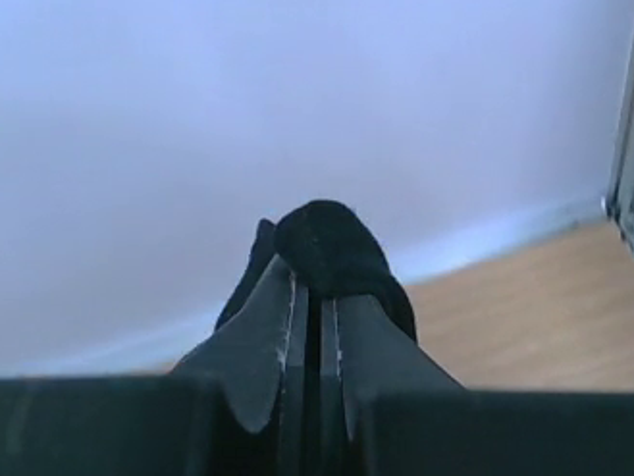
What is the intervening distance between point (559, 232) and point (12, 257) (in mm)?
543

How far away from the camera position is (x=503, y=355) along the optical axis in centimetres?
73.3

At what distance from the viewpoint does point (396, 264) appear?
799 mm

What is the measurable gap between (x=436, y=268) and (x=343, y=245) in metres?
0.68

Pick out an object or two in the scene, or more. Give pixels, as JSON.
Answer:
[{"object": "black cloth bulge", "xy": [332, 238]}]

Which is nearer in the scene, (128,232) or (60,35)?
(60,35)

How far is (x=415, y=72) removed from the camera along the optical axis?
0.61 meters

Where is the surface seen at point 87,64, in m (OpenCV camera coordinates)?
(-0.163, -0.124, 0.532)

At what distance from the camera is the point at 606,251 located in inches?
30.74

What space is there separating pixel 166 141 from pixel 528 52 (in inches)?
12.29

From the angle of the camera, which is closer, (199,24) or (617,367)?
(199,24)

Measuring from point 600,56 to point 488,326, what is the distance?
0.917ft

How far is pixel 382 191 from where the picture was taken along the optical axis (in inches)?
28.10

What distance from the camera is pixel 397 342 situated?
0.10 m

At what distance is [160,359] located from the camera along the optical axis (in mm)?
819

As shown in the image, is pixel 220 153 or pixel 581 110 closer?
pixel 220 153

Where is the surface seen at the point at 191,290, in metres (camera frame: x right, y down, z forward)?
(-0.123, 0.050, 0.750)

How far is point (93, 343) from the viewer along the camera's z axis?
2.545ft
